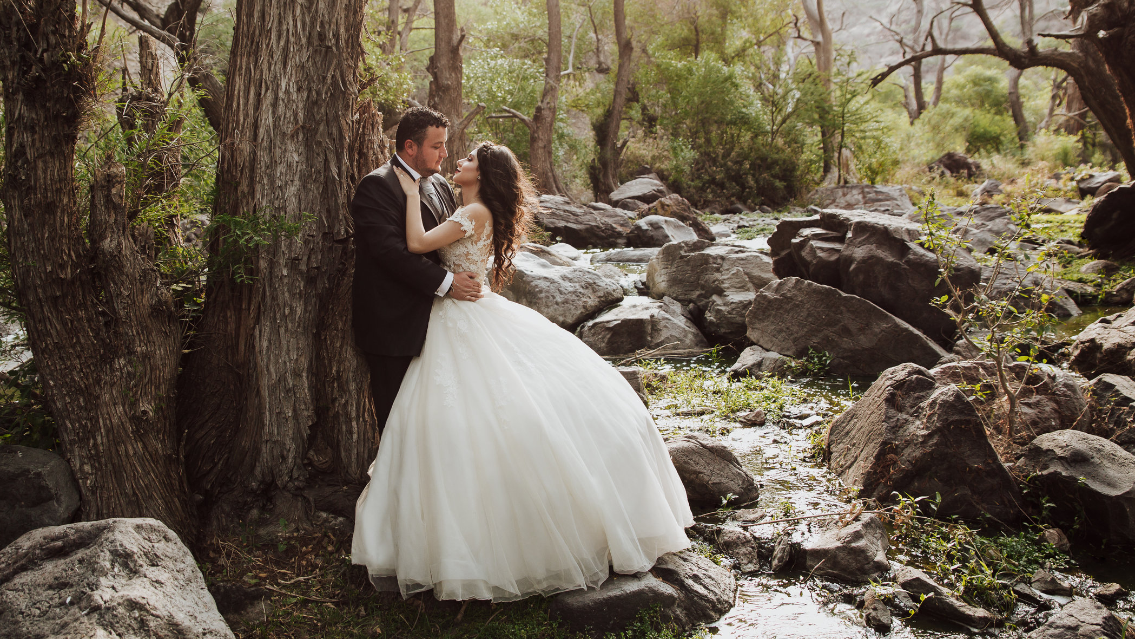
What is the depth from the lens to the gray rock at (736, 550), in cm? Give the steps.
Opposite edges: (719, 529), (759, 569)
Physical size parallel to the image plane ≈ 33.4 cm
Apparent size = sqrt((759 - 719)^2 + (569 - 529)^2) = 57 px
Focal length ≈ 740 px
Depth = focal length * physical size / apparent size = 740 * 33.4 / 57 = 433.6 cm
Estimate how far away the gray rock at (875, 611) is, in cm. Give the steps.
Opposite edges: (870, 589), (883, 633)
Physical size parallel to the image plane ≈ 23.8 cm
Apparent size = sqrt((883 - 870)^2 + (633 - 589)^2) = 46 px
Depth = focal length * physical size / apparent size = 740 * 23.8 / 46 = 382.9 cm
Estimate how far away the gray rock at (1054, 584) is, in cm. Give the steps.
Opposite edges: (1032, 576), (1073, 592)
Physical size parallel to the image plane ≈ 23.2 cm
Apparent size = sqrt((1073 - 1032)^2 + (592 - 576)^2) = 44 px
Depth = focal length * physical size / apparent size = 740 * 23.2 / 44 = 390.2 cm
